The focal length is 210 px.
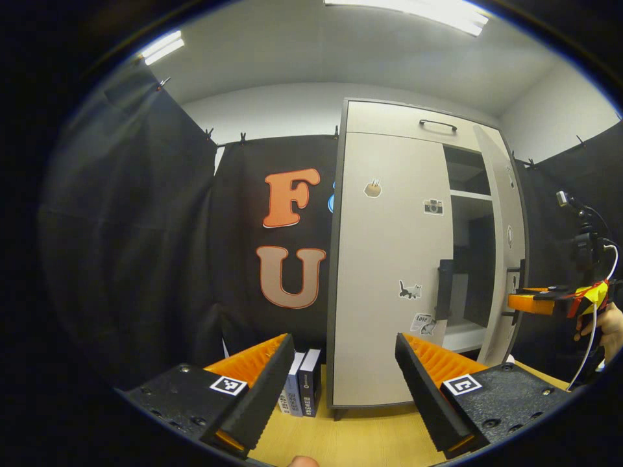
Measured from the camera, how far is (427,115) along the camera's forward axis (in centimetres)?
44.5

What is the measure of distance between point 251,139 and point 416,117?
952 mm

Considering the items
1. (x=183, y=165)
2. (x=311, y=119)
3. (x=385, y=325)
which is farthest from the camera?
(x=311, y=119)

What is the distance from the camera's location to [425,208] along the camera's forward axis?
0.398m

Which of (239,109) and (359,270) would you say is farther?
(239,109)

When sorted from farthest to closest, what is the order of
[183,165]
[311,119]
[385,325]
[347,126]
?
1. [311,119]
2. [183,165]
3. [347,126]
4. [385,325]

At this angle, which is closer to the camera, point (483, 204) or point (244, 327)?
point (483, 204)

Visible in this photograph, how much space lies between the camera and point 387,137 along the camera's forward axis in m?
0.443

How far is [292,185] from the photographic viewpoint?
962 mm

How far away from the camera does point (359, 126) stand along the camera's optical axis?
461mm

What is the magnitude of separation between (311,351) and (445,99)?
2659 mm

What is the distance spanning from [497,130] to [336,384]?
3.263 ft

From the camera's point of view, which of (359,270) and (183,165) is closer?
(359,270)

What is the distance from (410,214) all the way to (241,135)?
3.765ft

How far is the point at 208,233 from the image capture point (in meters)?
0.956

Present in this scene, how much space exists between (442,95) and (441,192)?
219.2 cm

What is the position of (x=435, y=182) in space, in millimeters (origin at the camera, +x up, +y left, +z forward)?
(137, -280, 404)

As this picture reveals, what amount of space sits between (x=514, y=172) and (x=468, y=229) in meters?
0.334

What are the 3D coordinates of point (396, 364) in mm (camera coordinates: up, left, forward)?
(-341, -177, 355)

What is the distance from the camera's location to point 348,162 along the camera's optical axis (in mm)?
441

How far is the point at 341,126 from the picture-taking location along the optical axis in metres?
0.467

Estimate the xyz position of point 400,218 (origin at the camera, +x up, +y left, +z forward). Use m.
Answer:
(0.036, -0.183, 0.403)

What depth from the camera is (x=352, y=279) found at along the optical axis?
15.66 inches
